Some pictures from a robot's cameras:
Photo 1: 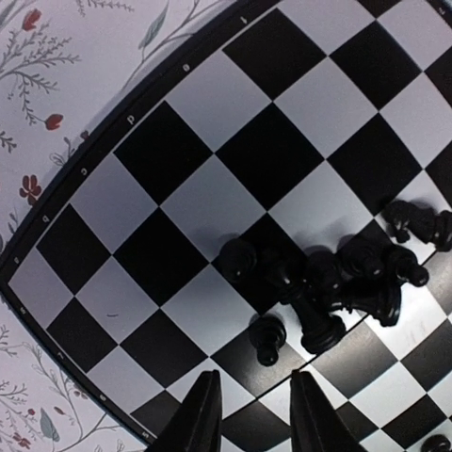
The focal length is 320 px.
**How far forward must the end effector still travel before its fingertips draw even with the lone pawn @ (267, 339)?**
29 millimetres

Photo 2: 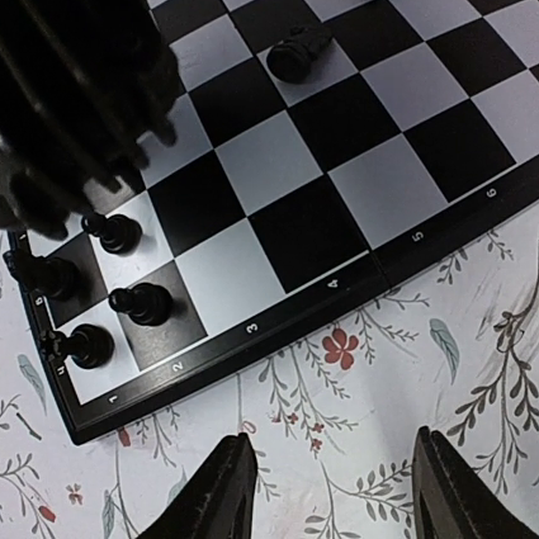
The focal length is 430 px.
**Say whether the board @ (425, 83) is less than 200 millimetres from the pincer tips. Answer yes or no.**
yes

